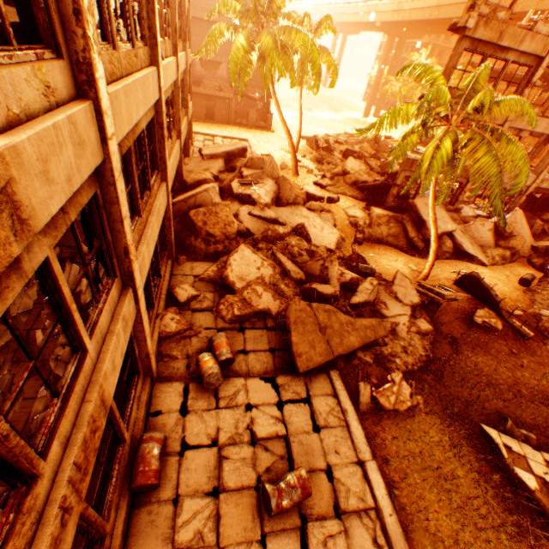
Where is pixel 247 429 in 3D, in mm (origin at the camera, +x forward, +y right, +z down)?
(6805, -670, 3838)

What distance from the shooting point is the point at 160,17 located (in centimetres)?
858

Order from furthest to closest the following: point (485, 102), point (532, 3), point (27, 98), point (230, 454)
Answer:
point (532, 3) > point (485, 102) > point (230, 454) > point (27, 98)

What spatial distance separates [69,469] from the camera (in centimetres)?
295

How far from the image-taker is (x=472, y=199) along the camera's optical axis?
2236 centimetres

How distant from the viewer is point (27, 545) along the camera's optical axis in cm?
242

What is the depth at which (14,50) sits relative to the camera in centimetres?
225

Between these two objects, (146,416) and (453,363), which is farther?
(453,363)

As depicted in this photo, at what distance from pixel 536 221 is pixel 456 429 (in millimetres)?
17609

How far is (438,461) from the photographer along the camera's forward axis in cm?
713

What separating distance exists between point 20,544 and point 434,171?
12122 millimetres

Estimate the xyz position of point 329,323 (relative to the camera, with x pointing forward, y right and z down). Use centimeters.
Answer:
(883, 178, 159)

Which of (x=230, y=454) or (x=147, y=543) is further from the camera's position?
(x=230, y=454)

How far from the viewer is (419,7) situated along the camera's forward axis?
155ft

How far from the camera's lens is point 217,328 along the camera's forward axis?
9031mm

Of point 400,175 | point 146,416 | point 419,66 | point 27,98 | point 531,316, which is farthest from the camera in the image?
point 400,175

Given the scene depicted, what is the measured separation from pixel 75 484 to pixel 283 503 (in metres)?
3.92

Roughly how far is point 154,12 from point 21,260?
7277mm

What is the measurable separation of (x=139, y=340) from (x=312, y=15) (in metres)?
103

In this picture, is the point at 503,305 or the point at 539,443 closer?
the point at 539,443

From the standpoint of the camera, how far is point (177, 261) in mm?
11281

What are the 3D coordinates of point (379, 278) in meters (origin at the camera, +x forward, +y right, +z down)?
(13.65, 5.22, 0.19)

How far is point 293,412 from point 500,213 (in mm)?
9749
